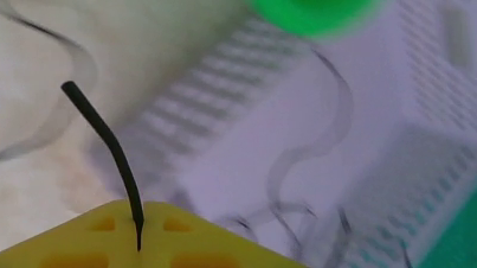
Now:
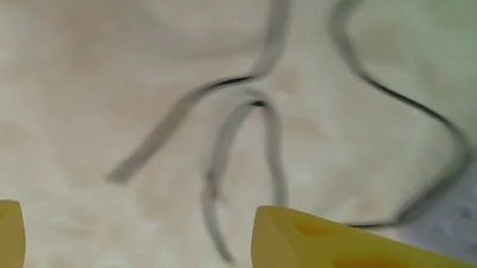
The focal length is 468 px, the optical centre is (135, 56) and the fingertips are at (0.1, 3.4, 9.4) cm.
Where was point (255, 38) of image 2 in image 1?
out of view
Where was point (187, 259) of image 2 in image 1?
out of view
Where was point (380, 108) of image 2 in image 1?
[43, 48]
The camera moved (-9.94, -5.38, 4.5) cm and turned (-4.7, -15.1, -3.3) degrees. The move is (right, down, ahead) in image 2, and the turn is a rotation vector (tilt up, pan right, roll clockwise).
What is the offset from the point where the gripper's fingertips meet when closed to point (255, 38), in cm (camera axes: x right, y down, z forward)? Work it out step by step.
Same point in image 1: out of view, so can't triangulate
Depth by eye: about 19.4 cm
Right of the camera = (x - centre x) * depth / focal length = (255 - 135) * 19.4 / 468 = 5.0 cm
Down from the camera = (y - centre y) * depth / focal length = (38 - 56) * 19.4 / 468 = -0.7 cm
From the fingertips = (right, down, depth) - fingertips = (5.0, -0.7, 19.4) - (0.1, 3.4, 9.4) = (4.9, -4.1, 10.0) cm
Between the fingers? no
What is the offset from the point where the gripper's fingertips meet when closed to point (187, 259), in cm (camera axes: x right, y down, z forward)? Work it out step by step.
Same point in image 1: out of view, so can't triangulate
Depth by eye: about 21.7 cm
Right of the camera = (x - centre x) * depth / focal length = (187 - 135) * 21.7 / 468 = 2.4 cm
Down from the camera = (y - centre y) * depth / focal length = (259 - 56) * 21.7 / 468 = 9.4 cm
From the fingertips = (right, down, depth) - fingertips = (2.4, 9.4, 21.7) - (0.1, 3.4, 9.4) = (2.3, 6.0, 12.3) cm
Between the fingers? no
